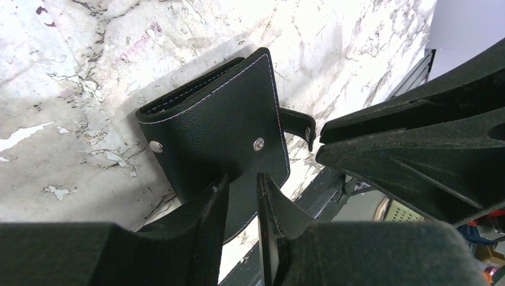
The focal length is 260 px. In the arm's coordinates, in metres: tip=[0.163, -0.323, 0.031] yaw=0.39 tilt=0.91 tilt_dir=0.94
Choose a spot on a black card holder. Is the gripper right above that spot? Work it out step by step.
Black card holder: pixel (211, 125)
Where the gripper would land: (235, 175)
Error right in the picture ≈ -0.016 m
Error up in the picture ≈ 0.036 m
Picture right, in the arm's axes = (cos(yaw), sin(yaw)) = (cos(0.39), sin(0.39)) = (0.925, 0.380)
Picture up, in the arm's axes = (-sin(yaw), cos(yaw)) = (-0.380, 0.925)
Move = error right × picture right + error up × picture up = -0.016 × (0.925, 0.380) + 0.036 × (-0.380, 0.925) = (-0.028, 0.027) m
Goal = tip + move = (0.163, -0.323) + (-0.028, 0.027) = (0.135, -0.296) m
Length of the move = √((-0.028)² + 0.027²) = 0.039 m
Lined up (within 0.02 m)? 0.039 ≥ 0.02, so no
